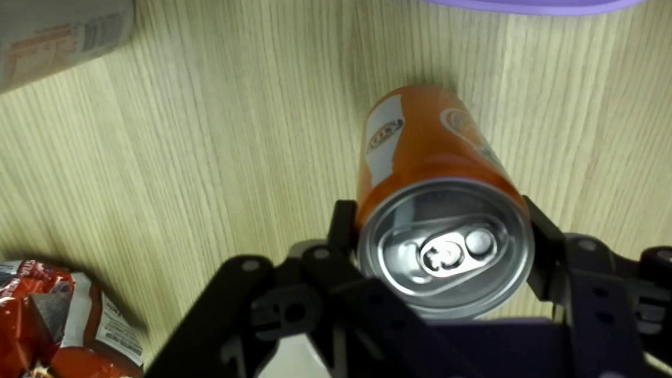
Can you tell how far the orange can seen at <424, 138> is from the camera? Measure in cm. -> 15.7 cm
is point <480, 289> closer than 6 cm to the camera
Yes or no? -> No
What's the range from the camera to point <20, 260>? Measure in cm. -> 34.5 cm
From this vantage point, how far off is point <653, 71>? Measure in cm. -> 22.1 cm
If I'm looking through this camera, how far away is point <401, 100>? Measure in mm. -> 198 mm
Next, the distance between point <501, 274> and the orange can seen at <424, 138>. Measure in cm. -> 5.3 cm
